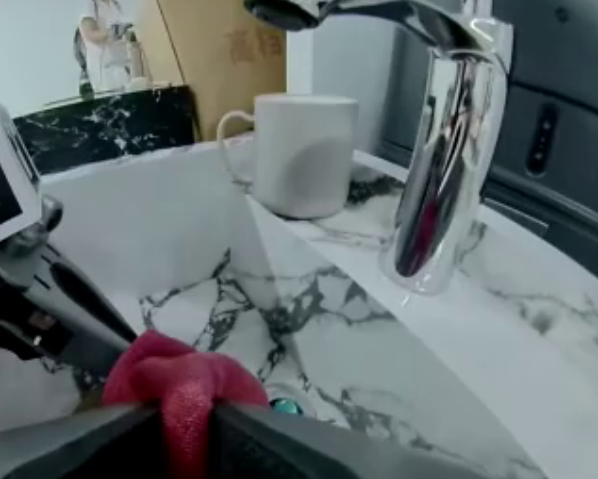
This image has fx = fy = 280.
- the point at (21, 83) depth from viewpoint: 155.2 centimetres
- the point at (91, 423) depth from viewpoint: 5.9 centimetres
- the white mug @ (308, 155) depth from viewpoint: 21.5 centimetres
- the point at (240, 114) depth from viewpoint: 22.7 centimetres
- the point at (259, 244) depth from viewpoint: 28.7 centimetres
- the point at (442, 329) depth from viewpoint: 16.2 centimetres
